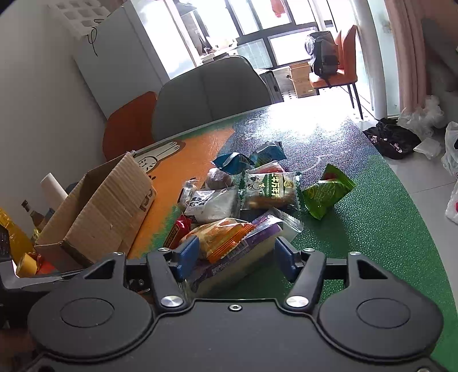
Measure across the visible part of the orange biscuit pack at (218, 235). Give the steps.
True size: about 3.0 cm
Edge pixels: (208, 223), (230, 250)
Size in the image = sqrt((230 - 208)^2 + (250 - 223)^2) = 35 px
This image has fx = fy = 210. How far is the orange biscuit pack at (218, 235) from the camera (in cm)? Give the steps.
Distance from the camera = focal length * true size / size in the image = 210 * 3.0 / 35 = 18.0 cm
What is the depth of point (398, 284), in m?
0.05
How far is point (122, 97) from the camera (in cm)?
100.1
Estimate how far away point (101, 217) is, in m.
0.24
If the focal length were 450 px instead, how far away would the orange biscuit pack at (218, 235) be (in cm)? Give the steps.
Distance from the camera = focal length * true size / size in the image = 450 * 3.0 / 35 = 38.6 cm
